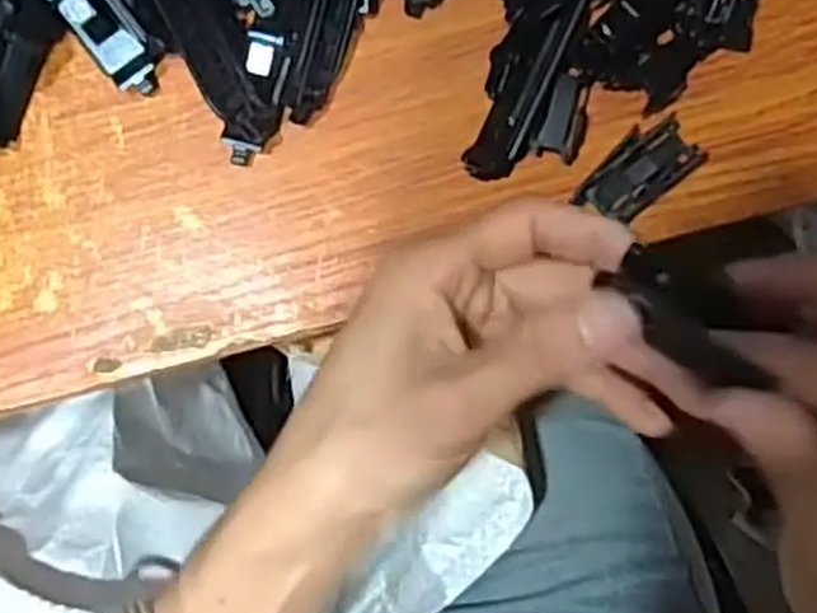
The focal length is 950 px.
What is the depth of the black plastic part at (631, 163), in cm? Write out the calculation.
Opposite edges: (572, 205), (676, 119)
Actual span ≈ 4.7 cm
Apparent span = √((676 − 572)² + (205 − 119)²) = 135 px
Distance from the camera = focal length × actual span / apparent span = 950 × 4.7 / 135 = 33.1 cm
